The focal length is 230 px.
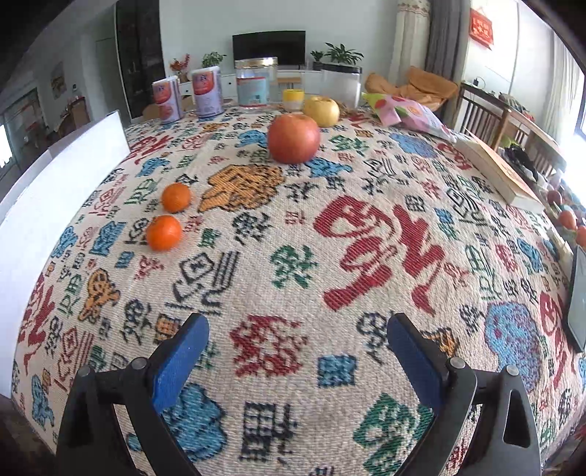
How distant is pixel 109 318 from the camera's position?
5.10 inches

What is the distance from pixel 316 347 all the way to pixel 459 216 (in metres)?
0.222

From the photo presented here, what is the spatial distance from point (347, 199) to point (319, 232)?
0.054 m

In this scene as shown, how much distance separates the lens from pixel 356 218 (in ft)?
0.666

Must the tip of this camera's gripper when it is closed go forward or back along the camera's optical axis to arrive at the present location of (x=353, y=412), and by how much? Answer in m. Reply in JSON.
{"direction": "back", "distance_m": 0.027}

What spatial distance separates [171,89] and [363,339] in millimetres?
591

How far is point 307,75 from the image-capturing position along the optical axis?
2.023 m

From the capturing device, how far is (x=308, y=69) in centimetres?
204.2

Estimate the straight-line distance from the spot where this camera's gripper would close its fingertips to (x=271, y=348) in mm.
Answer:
27

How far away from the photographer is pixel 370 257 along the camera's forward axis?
17.4 centimetres

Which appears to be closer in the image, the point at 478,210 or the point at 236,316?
the point at 236,316

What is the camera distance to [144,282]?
0.154 metres

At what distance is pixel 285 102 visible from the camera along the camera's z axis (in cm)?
40.7

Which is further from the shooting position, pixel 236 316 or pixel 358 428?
pixel 236 316

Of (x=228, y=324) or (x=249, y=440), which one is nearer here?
(x=249, y=440)

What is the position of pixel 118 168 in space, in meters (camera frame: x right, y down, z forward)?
(-0.319, -0.149, 0.290)

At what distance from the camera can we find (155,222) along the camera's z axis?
0.162 meters

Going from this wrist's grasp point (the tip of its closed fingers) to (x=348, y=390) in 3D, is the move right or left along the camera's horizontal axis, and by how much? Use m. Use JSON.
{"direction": "right", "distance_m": 0.029}

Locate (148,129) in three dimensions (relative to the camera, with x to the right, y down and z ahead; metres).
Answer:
(-0.372, -0.308, 0.417)

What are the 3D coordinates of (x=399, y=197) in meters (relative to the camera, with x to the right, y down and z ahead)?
(0.111, -0.058, 0.220)

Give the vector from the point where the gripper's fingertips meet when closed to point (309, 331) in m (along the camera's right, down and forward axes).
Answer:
(0.007, 0.013, 0.007)

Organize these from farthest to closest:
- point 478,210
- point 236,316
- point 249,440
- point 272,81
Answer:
point 272,81, point 478,210, point 236,316, point 249,440

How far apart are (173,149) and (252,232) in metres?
0.261

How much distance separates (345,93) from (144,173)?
0.395 meters

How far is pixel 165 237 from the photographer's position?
0.529 feet

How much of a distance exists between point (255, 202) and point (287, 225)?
47 millimetres

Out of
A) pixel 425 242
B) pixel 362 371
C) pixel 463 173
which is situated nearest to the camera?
pixel 362 371
